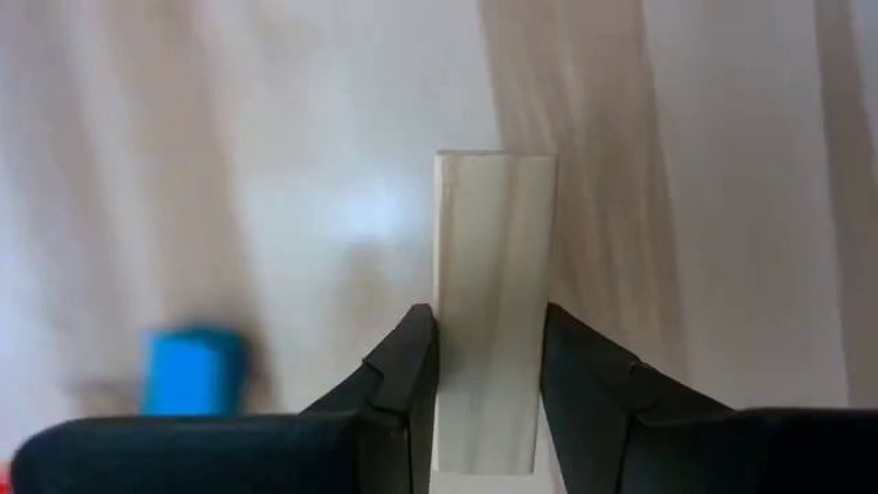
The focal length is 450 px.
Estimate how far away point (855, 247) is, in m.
0.129
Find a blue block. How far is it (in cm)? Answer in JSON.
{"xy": [199, 354], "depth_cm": 14.6}
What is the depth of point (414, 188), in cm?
14.1
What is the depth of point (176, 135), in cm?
14.7
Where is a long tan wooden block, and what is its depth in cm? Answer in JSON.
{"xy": [495, 187], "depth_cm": 9.1}
